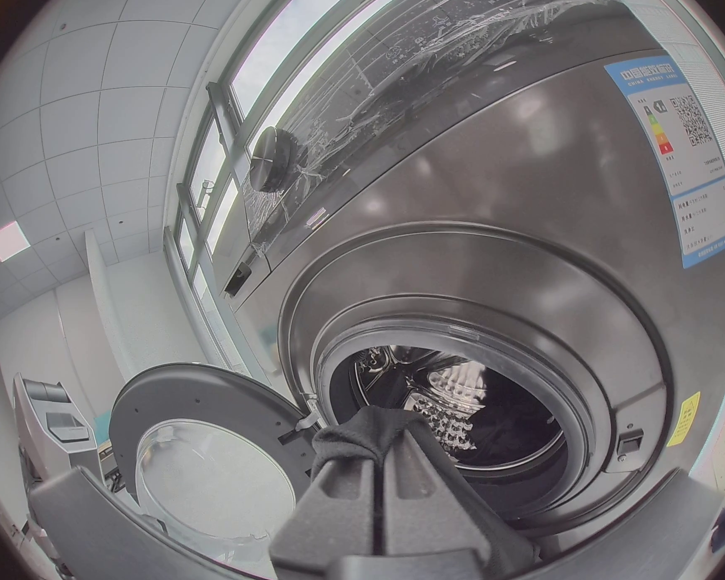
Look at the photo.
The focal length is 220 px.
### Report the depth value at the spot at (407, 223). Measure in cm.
13.0 centimetres from the camera.

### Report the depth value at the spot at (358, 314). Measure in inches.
I'd estimate 7.5 inches.

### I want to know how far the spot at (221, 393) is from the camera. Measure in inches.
Somewhere near 10.4 inches.

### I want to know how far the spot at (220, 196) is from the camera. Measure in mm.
1735 millimetres from the camera.

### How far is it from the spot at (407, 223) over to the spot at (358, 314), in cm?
About 9.4 centimetres apart.

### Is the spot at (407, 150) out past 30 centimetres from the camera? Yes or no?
No.

